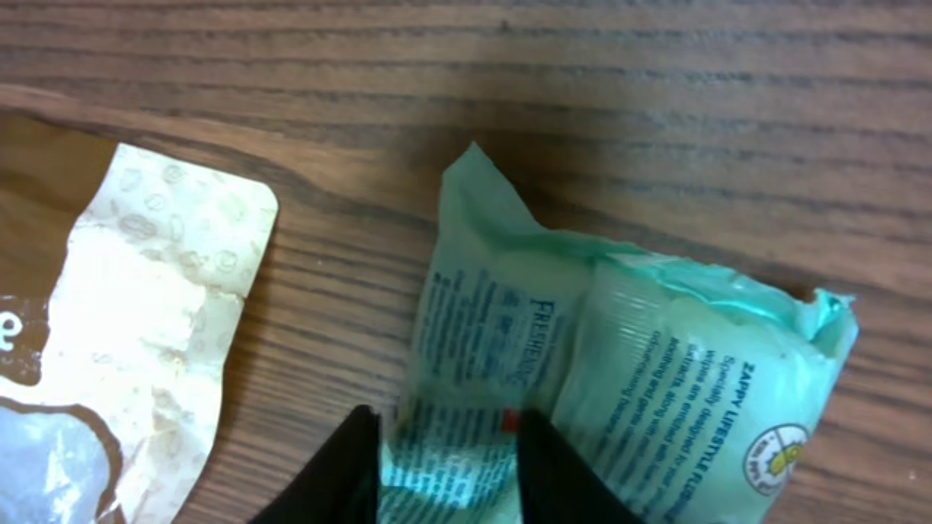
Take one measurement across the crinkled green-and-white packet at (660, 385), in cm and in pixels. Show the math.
Actual size ≈ 6.9 cm
Endpoints: (415, 331), (817, 420)
Size in pixels = √((817 - 415)² + (420 - 331)²) = 412 px
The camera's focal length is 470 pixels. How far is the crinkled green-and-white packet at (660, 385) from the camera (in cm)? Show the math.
Depth = focal length × actual size / size in pixels = 470 × 6.9 / 412 = 7.9 cm
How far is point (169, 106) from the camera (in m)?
0.117
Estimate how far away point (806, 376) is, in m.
0.075
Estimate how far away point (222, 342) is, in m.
0.114
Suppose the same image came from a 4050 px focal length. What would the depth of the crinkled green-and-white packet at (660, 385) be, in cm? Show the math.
Depth = focal length × actual size / size in pixels = 4050 × 6.9 / 412 = 67.8 cm
